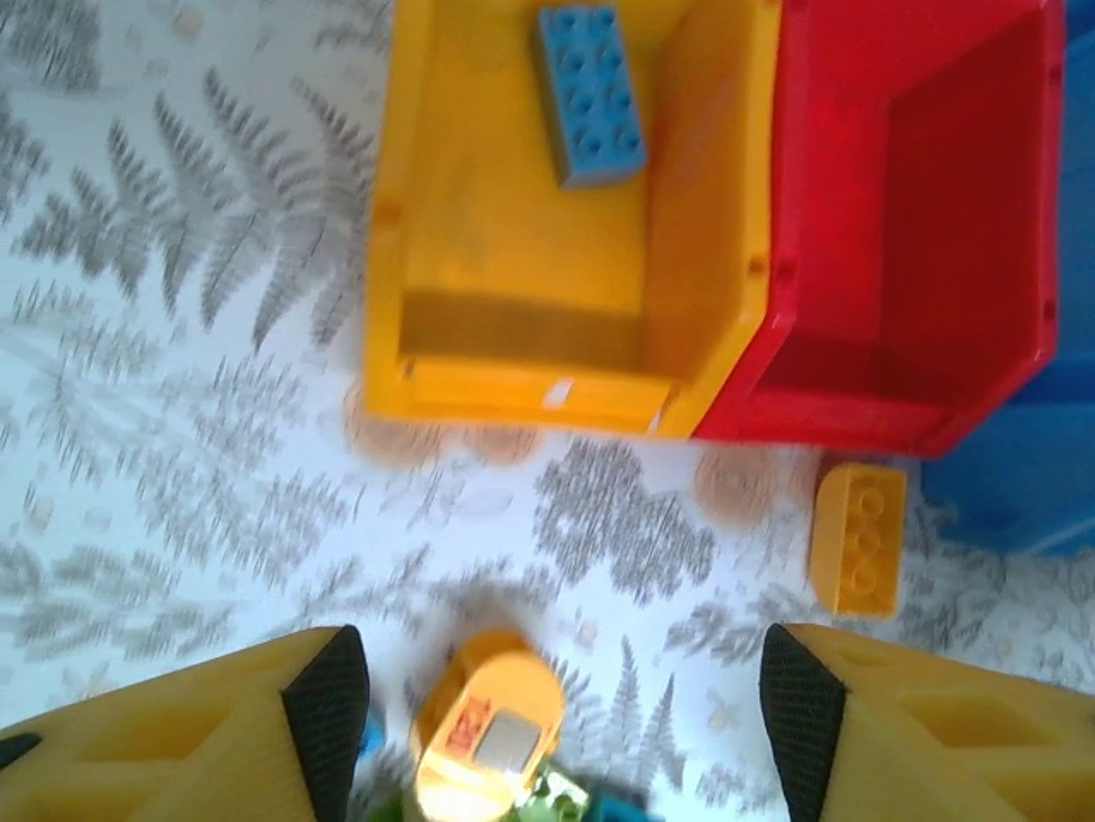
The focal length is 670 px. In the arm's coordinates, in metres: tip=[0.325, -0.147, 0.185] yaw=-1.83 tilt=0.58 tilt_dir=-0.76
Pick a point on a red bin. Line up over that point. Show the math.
Red bin: pixel (907, 189)
Going straight down, the gripper lands at: (430, 525)
Gap right in the picture ~ 0.210 m
Gap up in the picture ~ 0.144 m
Picture right, in the arm's axes = (cos(yaw), sin(yaw)) = (cos(-1.83), sin(-1.83)) = (-0.256, -0.967)
Picture up, in the arm's axes = (-sin(yaw), cos(yaw)) = (0.967, -0.256)
Move = gap right * picture right + gap up * picture up = 0.210 * (-0.256, -0.967) + 0.144 * (0.967, -0.256) = (0.085, -0.240) m
New position = tip + move = (0.325, -0.147) + (0.085, -0.240) = (0.410, -0.387) m
Distance to move = sqrt(0.085**2 + (-0.240)**2) = 0.255 m
Lined up already (within 0.02 m)? 0.255 >= 0.02, so no
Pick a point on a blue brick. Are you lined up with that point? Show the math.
Blue brick: pixel (591, 95)
Going straight down, the gripper lands at: (430, 525)
Gap right in the picture ~ 0.057 m
Gap up in the picture ~ 0.162 m
Picture right, in the arm's axes = (cos(yaw), sin(yaw)) = (cos(-1.83), sin(-1.83)) = (-0.256, -0.967)
Picture up, in the arm's axes = (-sin(yaw), cos(yaw)) = (0.967, -0.256)
Move = gap right * picture right + gap up * picture up = 0.057 * (-0.256, -0.967) + 0.162 * (0.967, -0.256) = (0.142, -0.097) m
New position = tip + move = (0.325, -0.147) + (0.142, -0.097) = (0.467, -0.244) m
Distance to move = sqrt(0.142**2 + (-0.097)**2) = 0.172 m
Lined up (within 0.02 m)? 0.172 >= 0.02, so no
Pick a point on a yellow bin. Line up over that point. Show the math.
Yellow bin: pixel (497, 240)
Going straight down, the gripper lands at: (430, 525)
Gap right in the picture ~ 0.025 m
Gap up in the picture ~ 0.111 m
Picture right, in the arm's axes = (cos(yaw), sin(yaw)) = (cos(-1.83), sin(-1.83)) = (-0.256, -0.967)
Picture up, in the arm's axes = (-sin(yaw), cos(yaw)) = (0.967, -0.256)
Move = gap right * picture right + gap up * picture up = 0.025 * (-0.256, -0.967) + 0.111 * (0.967, -0.256) = (0.101, -0.053) m
New position = tip + move = (0.325, -0.147) + (0.101, -0.053) = (0.426, -0.200) m
Distance to move = sqrt(0.101**2 + (-0.053)**2) = 0.114 m
Lined up already (within 0.02 m)? 0.114 >= 0.02, so no
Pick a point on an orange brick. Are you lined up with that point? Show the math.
Orange brick: pixel (861, 536)
Going straight down, the gripper lands at: (430, 525)
Gap right in the picture ~ 0.183 m
Gap up in the picture ~ -0.011 m
Picture right, in the arm's axes = (cos(yaw), sin(yaw)) = (cos(-1.83), sin(-1.83)) = (-0.256, -0.967)
Picture up, in the arm's axes = (-sin(yaw), cos(yaw)) = (0.967, -0.256)
Move = gap right * picture right + gap up * picture up = 0.183 * (-0.256, -0.967) + (-0.011) * (0.967, -0.256) = (-0.057, -0.174) m
New position = tip + move = (0.325, -0.147) + (-0.057, -0.174) = (0.268, -0.321) m
Distance to move = sqrt((-0.057)**2 + (-0.174)**2) = 0.183 m
Lined up (within 0.02 m)? 0.183 >= 0.02, so no
